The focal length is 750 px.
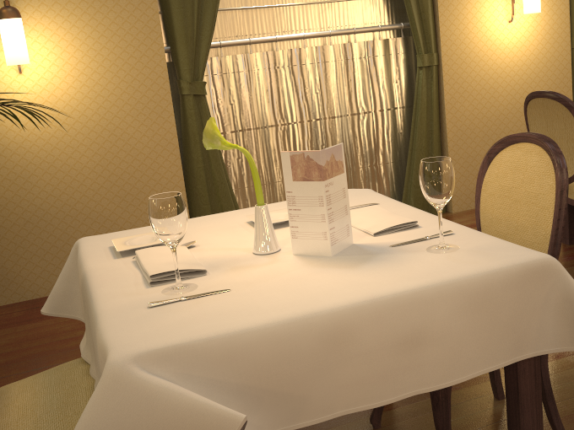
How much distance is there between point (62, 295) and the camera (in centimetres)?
248

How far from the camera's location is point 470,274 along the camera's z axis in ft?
5.42

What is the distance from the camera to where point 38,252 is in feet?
14.5

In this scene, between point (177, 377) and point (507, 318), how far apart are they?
0.76 m

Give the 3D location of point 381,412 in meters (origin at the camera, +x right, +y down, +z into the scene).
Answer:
(0.32, 0.66, 2.50)

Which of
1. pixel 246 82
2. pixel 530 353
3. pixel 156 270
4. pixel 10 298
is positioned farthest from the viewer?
pixel 246 82

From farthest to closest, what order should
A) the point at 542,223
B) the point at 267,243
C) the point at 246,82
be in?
the point at 246,82 > the point at 542,223 > the point at 267,243

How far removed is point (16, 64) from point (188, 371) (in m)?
2.91

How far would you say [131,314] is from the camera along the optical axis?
1.66 m

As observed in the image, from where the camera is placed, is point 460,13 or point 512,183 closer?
point 512,183

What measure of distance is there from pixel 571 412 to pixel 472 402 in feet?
1.11

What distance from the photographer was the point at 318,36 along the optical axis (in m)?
4.89

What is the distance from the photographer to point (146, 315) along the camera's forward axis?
1641 millimetres

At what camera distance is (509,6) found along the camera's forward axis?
5.10 m

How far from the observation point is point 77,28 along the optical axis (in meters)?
4.26

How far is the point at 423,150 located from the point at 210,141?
3361mm

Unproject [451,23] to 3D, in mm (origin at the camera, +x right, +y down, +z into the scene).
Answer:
(1110, -1301, 4981)

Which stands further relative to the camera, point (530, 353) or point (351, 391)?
point (530, 353)

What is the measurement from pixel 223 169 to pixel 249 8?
1029 millimetres

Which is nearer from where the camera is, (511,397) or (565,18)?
(511,397)

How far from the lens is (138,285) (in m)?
1.86

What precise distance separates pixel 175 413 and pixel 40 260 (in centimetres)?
327

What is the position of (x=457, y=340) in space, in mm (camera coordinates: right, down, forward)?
(379, 279, 1648)
